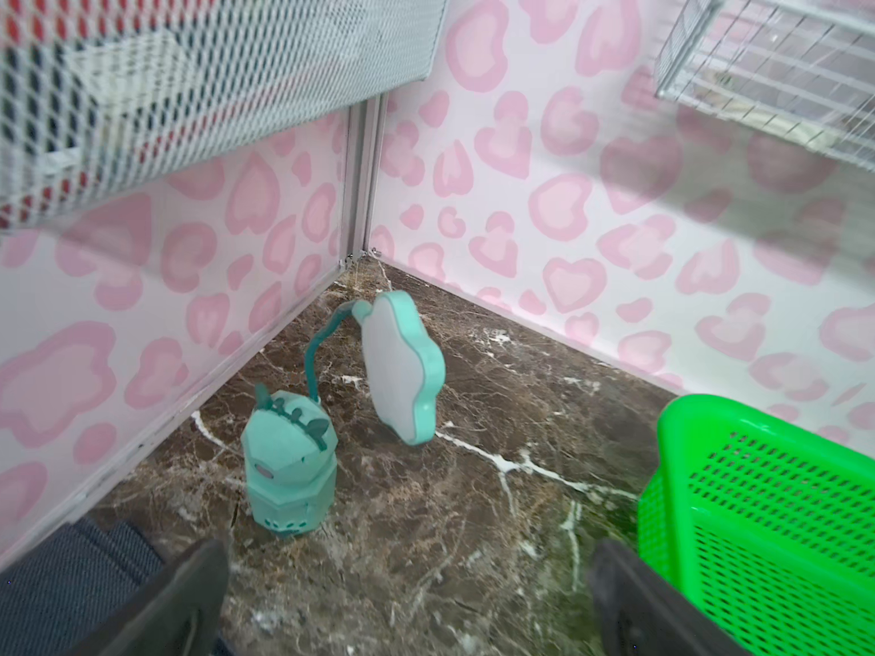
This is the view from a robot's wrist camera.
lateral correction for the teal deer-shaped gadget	Left
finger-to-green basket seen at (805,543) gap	40.6 cm
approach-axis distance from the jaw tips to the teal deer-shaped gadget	11.3 cm
